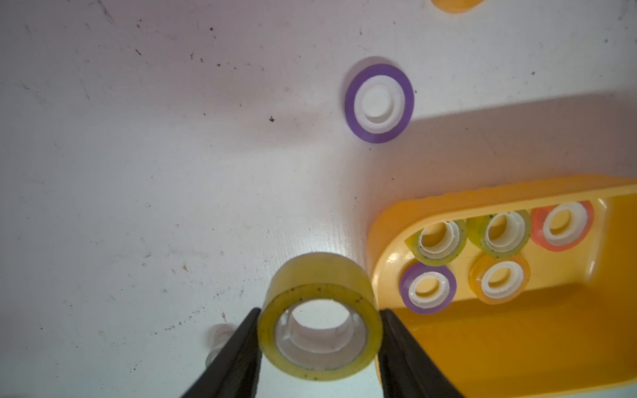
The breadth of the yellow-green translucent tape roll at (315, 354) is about 4 centimeters.
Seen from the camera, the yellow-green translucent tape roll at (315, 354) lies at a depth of 10 centimeters.
